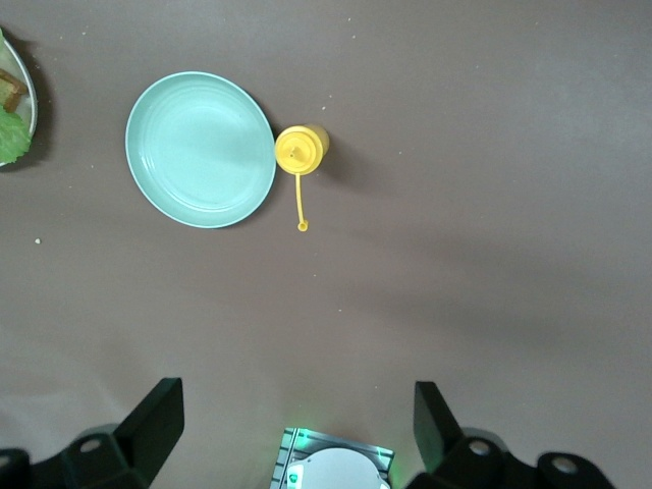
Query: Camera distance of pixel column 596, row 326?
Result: 0.577 meters
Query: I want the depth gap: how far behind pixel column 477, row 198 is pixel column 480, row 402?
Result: 0.107 meters
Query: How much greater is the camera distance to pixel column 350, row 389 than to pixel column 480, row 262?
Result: 0.090 meters
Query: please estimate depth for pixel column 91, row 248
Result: 0.594 meters
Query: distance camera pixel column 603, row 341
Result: 0.584 meters
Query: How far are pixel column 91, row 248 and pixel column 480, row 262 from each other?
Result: 0.577 meters
